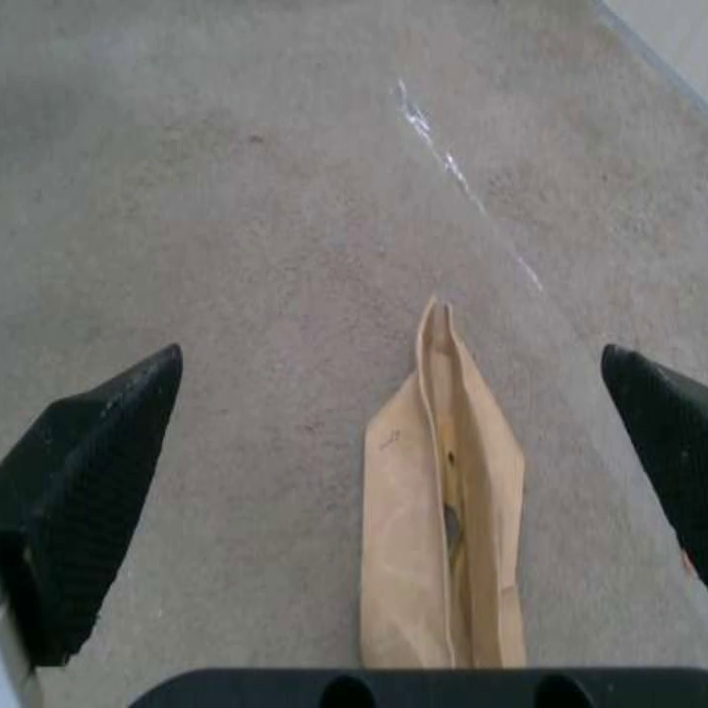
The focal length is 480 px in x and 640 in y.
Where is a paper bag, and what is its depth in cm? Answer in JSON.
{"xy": [442, 520], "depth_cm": 25.2}
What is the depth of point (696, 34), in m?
0.600
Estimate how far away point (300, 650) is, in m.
0.239
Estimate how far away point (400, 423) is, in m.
0.290
